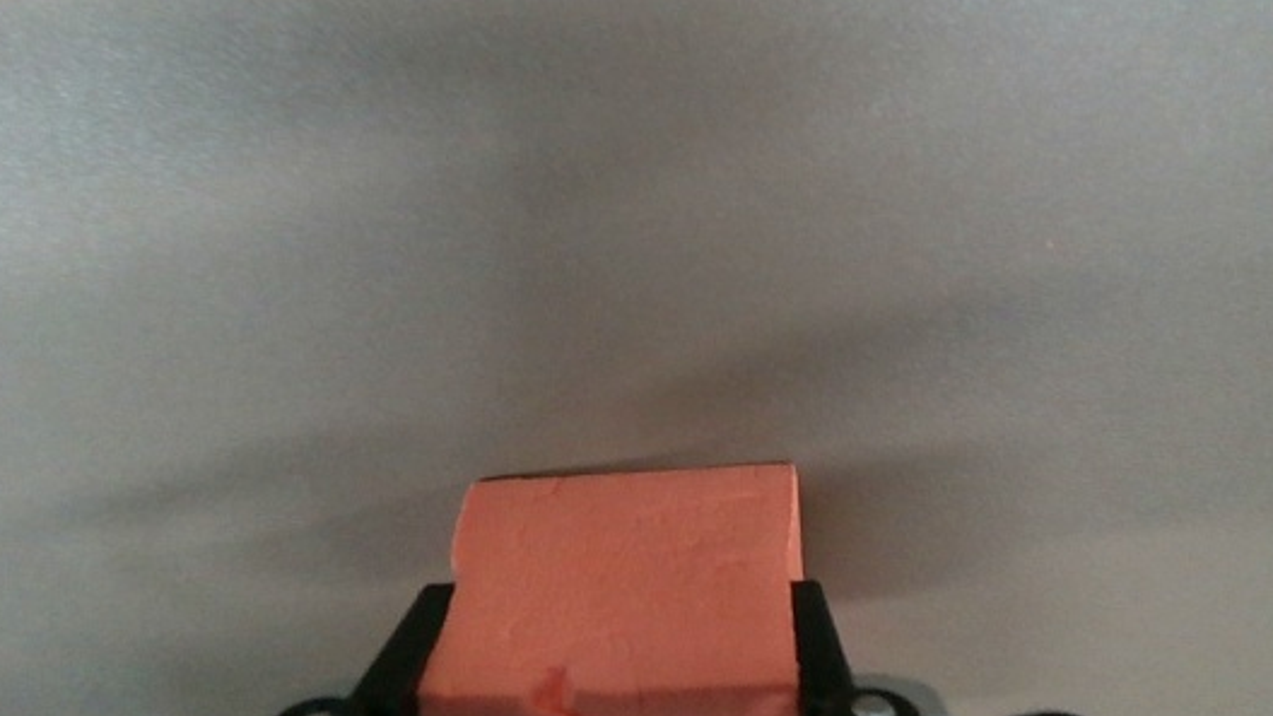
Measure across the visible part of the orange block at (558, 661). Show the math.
Real size ~ 5.2 cm
Edge pixels: (430, 661), (794, 661)
Size in pixels = 794 - 430 = 364 px
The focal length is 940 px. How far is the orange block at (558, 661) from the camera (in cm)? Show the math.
Distance from the camera = focal length * real size / size in pixels = 940 * 5.2 / 364 = 13.4 cm
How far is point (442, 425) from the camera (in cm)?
17.7
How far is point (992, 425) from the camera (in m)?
0.171
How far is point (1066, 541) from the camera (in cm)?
17.8
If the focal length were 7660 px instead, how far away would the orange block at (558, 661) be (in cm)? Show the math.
Distance from the camera = focal length * real size / size in pixels = 7660 * 5.2 / 364 = 109.4 cm
